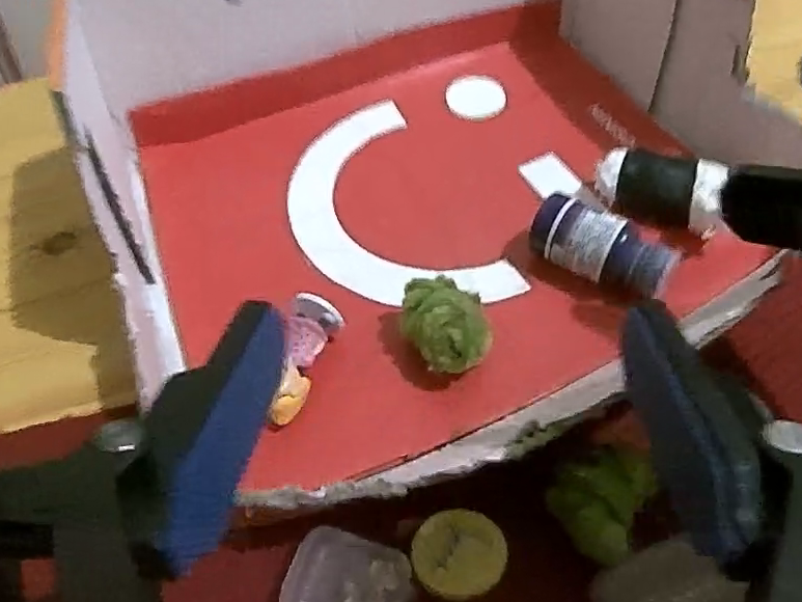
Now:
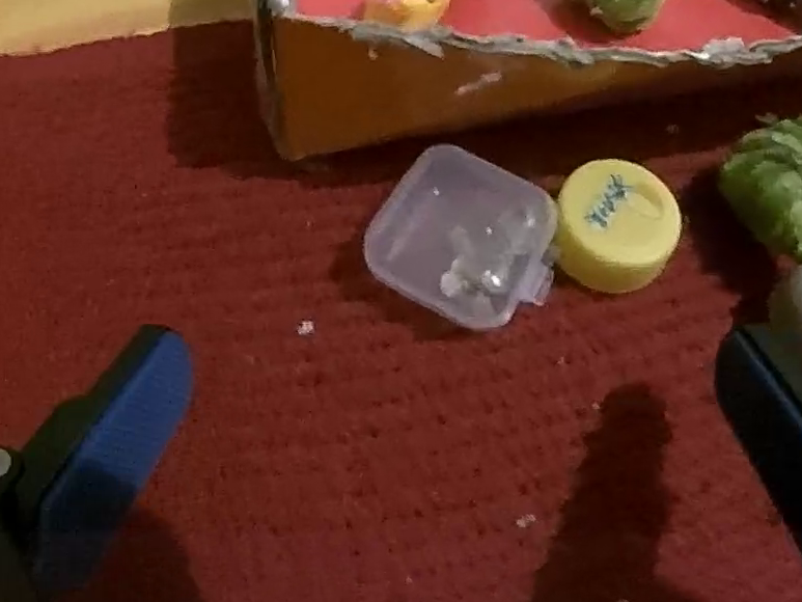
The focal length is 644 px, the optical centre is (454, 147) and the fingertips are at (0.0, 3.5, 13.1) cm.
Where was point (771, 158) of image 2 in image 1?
[579, 490]
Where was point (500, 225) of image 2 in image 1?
[370, 580]
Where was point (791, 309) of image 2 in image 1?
out of view
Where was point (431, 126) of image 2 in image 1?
[312, 510]
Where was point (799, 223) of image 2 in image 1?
[601, 540]
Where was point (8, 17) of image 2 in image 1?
out of view
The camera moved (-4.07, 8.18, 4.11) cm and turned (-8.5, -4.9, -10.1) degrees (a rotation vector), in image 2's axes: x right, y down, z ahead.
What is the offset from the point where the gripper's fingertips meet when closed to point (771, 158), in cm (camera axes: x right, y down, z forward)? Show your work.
In image 1: (579, 490)
Lens distortion: too large to triangulate
Estimated depth ~ 14.2 cm
Right of the camera ~ 7.6 cm
Down from the camera ~ 0.3 cm
Offset = (right, down, depth) - fingertips = (7.6, 0.3, 14.2) - (0.0, 3.5, 13.1) = (7.6, -3.2, 1.1) cm
Between the fingers? no
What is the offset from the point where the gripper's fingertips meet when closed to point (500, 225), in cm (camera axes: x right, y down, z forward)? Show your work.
In image 1: (370, 580)
Lens distortion: too large to triangulate
Estimated depth ~ 13.7 cm
Right of the camera = (x - centre x) * depth / focal length = (500 - 454) * 13.7 / 644 = 1.0 cm
Down from the camera = (y - centre y) * depth / focal length = (225 - 147) * 13.7 / 644 = 1.7 cm
Offset = (right, down, depth) - fingertips = (1.0, 1.7, 13.7) - (0.0, 3.5, 13.1) = (1.0, -1.8, 0.6) cm
Between the fingers? maybe
